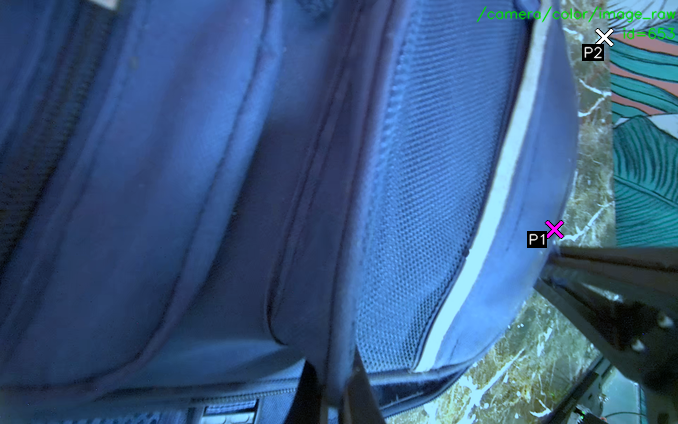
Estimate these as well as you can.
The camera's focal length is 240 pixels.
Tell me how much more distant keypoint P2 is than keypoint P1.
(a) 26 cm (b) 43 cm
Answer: a
